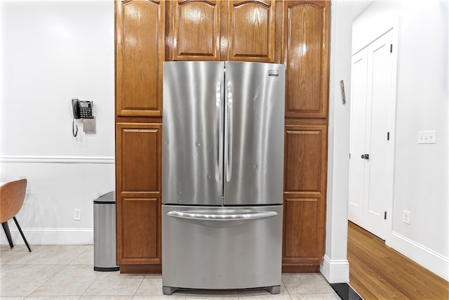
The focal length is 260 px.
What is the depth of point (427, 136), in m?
2.38
